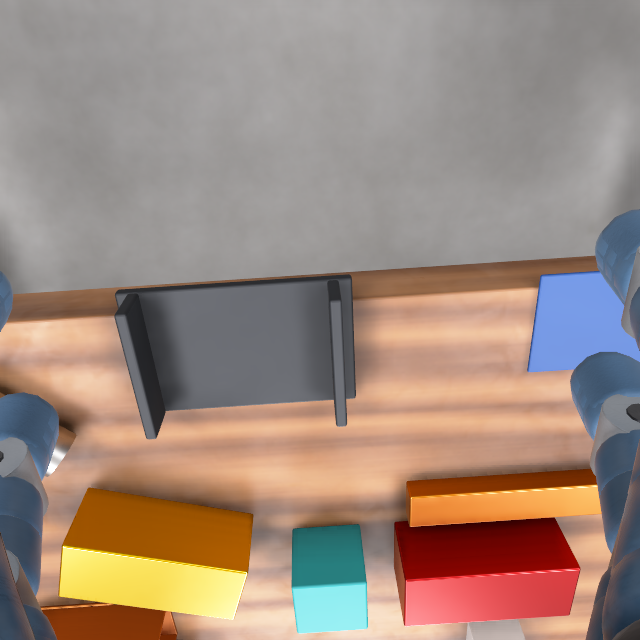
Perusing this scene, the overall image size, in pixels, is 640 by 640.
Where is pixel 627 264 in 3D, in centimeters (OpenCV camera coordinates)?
(6.1, -1.1, 11.1)

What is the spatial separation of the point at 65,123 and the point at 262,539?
0.911 meters

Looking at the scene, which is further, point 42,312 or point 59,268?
point 59,268

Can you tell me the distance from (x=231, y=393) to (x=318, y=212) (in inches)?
31.50

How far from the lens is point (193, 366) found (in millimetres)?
404

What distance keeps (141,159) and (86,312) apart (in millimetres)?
791

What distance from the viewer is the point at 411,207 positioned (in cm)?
116.5

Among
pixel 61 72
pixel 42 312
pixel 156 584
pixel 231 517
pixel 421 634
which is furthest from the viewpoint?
pixel 61 72

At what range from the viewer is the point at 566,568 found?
1.456 feet

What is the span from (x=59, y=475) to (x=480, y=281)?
36.7 cm

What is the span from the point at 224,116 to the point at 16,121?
1.288ft

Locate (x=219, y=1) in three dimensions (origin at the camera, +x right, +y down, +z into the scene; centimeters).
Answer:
(-17.5, -55.6, 98.0)

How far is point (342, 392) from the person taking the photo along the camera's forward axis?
1.246ft

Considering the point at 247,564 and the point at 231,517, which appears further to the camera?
the point at 231,517

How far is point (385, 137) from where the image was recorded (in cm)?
109.7

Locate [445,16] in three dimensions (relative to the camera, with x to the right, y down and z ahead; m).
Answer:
(0.224, -0.542, 1.002)

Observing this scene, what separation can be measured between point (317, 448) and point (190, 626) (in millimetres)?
258

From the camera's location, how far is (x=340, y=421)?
0.391 metres

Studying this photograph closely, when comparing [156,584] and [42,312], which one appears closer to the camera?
[42,312]

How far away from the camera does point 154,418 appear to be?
391mm

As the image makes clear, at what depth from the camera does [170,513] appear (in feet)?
1.517

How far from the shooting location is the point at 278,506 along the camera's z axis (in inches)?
19.01

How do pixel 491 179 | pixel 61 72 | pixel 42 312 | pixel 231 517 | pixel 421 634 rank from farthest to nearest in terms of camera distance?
pixel 491 179 > pixel 61 72 > pixel 421 634 > pixel 231 517 > pixel 42 312
